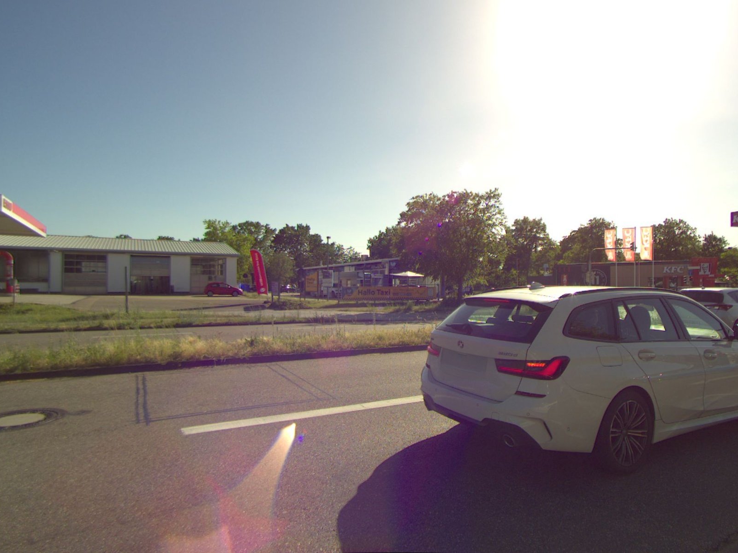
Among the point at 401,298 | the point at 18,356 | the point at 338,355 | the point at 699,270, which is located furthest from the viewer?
the point at 699,270

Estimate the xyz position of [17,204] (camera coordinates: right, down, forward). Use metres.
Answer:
(-23.36, -4.62, 31.97)

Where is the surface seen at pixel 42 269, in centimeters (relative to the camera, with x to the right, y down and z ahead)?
(-3269, -70, 4789)

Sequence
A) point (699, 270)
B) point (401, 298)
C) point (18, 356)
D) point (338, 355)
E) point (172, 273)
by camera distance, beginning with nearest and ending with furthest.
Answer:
point (18, 356), point (338, 355), point (401, 298), point (172, 273), point (699, 270)

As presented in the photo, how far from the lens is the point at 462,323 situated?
3.87 metres

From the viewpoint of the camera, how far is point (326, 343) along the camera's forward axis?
9352 mm

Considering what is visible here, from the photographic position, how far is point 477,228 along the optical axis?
3150 cm

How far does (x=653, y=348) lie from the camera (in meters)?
3.72

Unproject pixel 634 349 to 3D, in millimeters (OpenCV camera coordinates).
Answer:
(2208, 583, 3633)

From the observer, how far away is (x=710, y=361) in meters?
4.06

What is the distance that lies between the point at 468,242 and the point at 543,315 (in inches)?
1137

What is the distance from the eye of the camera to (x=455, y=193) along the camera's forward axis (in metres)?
31.5

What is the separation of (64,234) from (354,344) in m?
58.2

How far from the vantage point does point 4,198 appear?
93.4ft

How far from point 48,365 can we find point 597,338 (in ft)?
25.1

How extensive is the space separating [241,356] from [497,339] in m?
6.01

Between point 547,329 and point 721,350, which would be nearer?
point 547,329

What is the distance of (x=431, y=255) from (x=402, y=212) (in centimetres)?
365

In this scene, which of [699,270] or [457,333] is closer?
[457,333]

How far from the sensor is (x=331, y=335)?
31.8 ft

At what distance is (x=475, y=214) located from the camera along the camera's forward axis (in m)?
31.6

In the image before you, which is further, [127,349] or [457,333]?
[127,349]

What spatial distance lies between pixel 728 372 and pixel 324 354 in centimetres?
647
